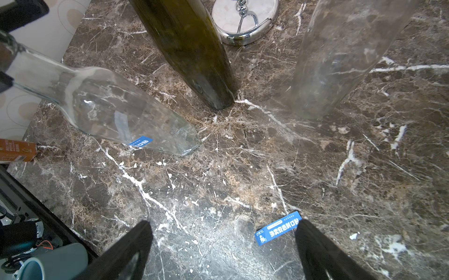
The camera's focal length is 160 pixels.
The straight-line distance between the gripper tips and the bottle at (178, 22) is 0.17 m.
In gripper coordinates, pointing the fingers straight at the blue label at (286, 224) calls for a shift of 0.10 m to the right and 0.14 m down.
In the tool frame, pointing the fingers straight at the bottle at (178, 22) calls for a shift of 0.04 m to the left and 0.11 m up.
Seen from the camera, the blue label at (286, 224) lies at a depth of 0.25 m.
